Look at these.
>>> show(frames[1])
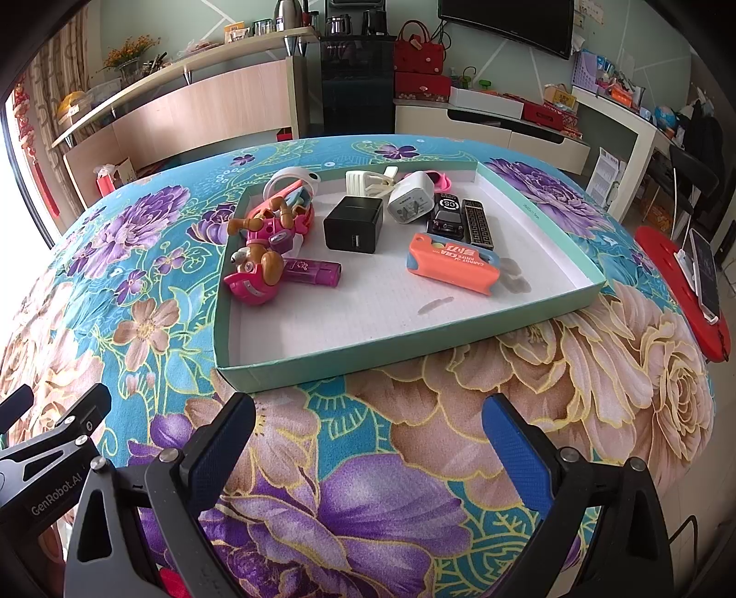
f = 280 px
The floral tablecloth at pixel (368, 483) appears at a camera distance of 12.6 cm.
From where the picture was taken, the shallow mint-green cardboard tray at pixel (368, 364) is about 16.1 cm away.
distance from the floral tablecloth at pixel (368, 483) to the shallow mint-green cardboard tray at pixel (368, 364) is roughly 6.8 cm
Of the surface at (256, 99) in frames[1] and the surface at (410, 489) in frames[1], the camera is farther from the surface at (256, 99) in frames[1].
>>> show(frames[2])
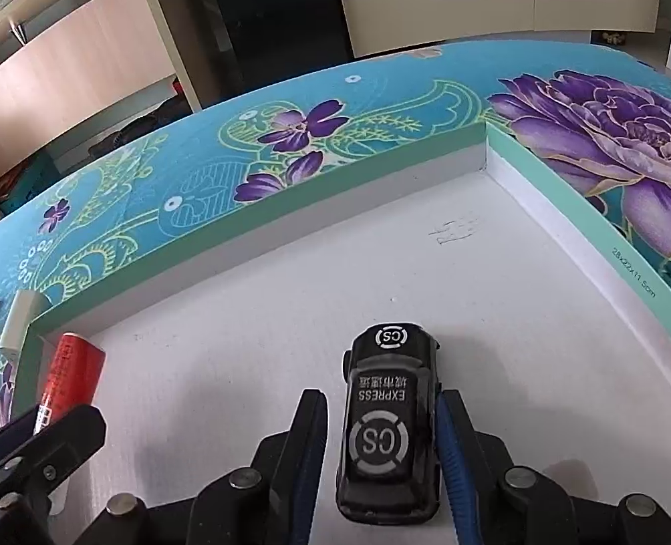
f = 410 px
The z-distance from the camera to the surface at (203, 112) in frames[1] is 102.0 cm.
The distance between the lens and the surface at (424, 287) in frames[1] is 20.7 cm.
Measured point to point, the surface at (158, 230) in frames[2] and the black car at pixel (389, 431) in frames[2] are 22.1 cm apart.
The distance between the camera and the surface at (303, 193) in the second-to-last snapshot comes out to 22.5 cm.
